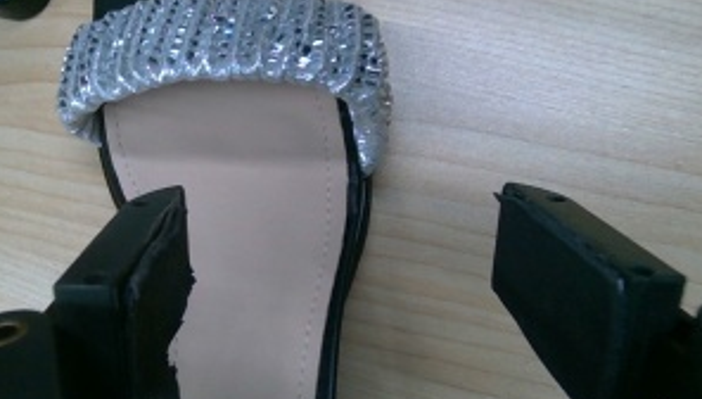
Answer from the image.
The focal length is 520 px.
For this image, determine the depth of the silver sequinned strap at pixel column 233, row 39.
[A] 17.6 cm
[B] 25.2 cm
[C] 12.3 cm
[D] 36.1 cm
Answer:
C
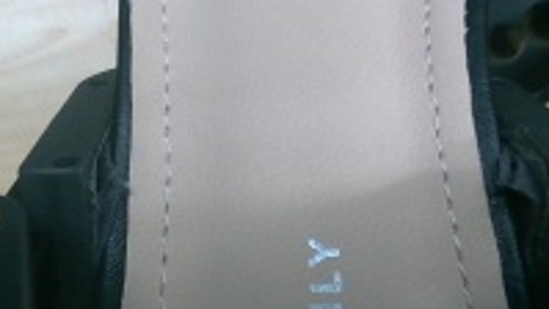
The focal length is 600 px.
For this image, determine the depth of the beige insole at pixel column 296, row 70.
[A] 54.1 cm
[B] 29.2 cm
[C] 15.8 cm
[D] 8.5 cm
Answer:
D
